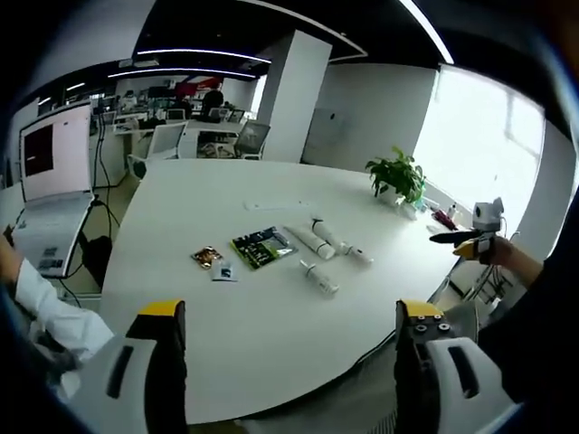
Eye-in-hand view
Depth to the green packet at 261,249, please. -> 1.6 feet.
The spot at pixel 278,333 — depth? -> 1.0 feet.
What's the difference between how far the spot at pixel 316,75 is and how far the spot at pixel 129,206 is from the camera? -> 6.5 feet.
The spot at pixel 312,108 — depth? -> 9.3 feet.
